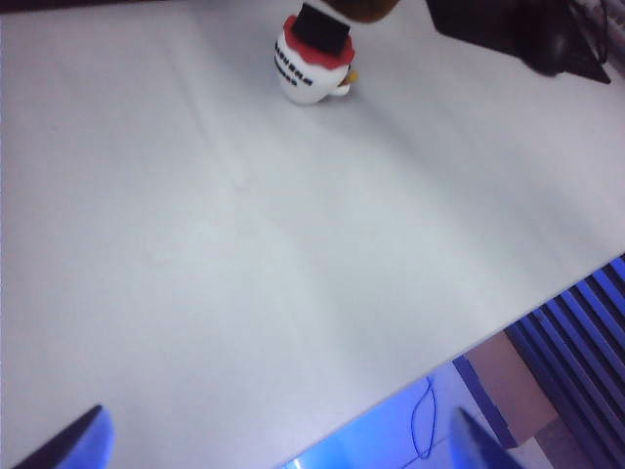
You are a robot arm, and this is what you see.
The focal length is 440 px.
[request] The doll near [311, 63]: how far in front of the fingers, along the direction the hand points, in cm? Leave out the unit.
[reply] 24.4
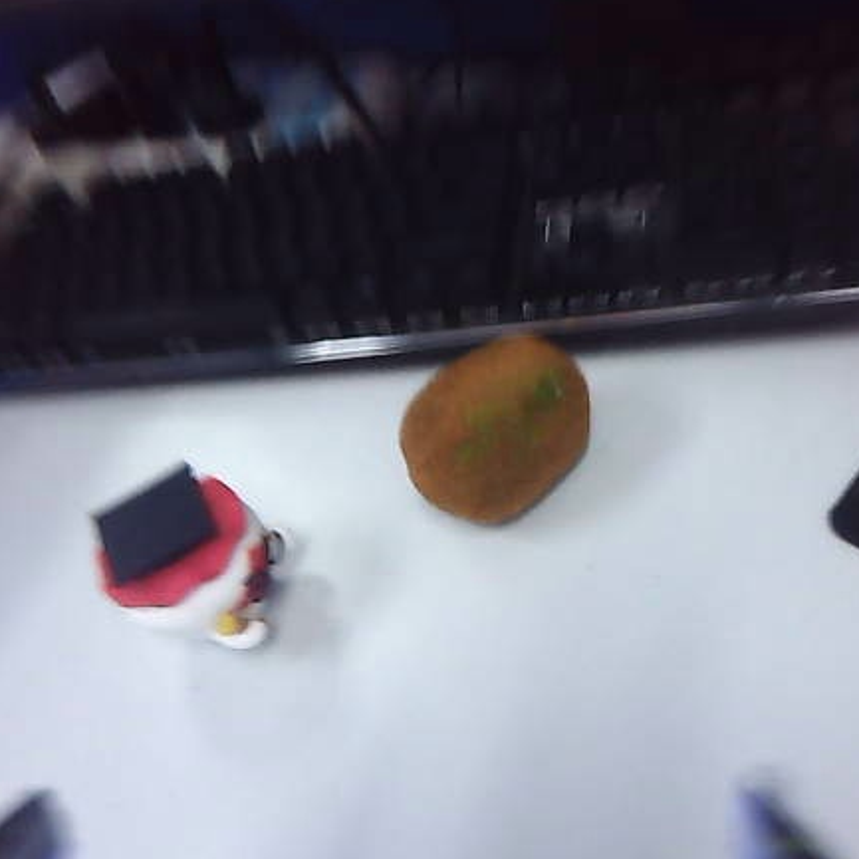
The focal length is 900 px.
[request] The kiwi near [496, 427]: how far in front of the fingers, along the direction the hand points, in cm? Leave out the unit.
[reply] 19.2
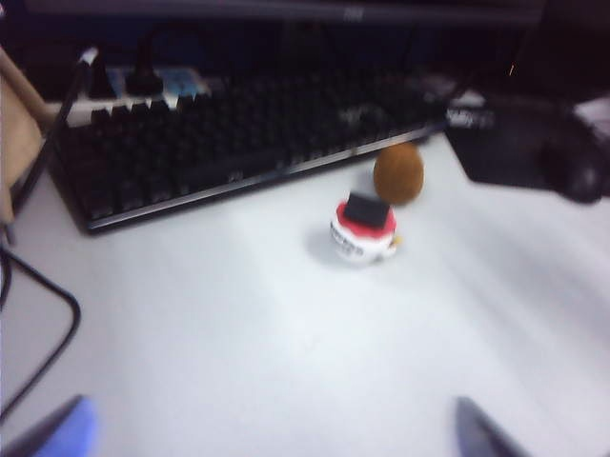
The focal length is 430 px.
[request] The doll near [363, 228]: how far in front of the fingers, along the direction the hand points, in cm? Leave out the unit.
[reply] 23.6
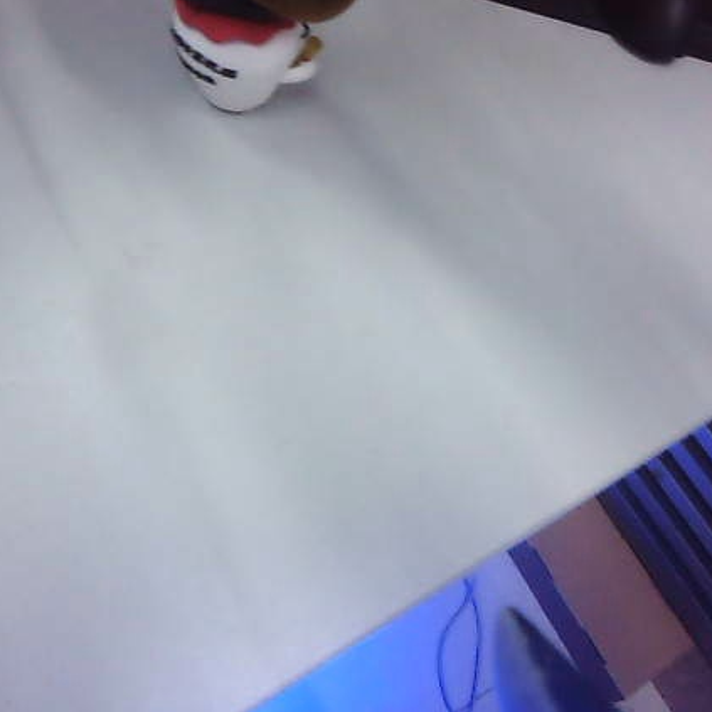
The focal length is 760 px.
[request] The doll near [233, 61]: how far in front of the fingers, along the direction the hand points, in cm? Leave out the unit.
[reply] 24.5
